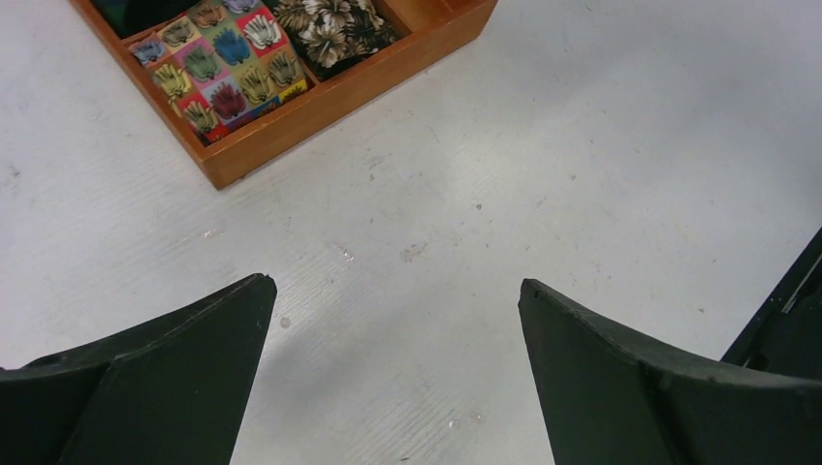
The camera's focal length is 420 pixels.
what sideways move puts the gripper in line with the fabric at (337,31)? Answer in millimeters.
left: 41 mm
Going 300 mm along the direction the fingers point: short of the fabric at (337,31) still?
no
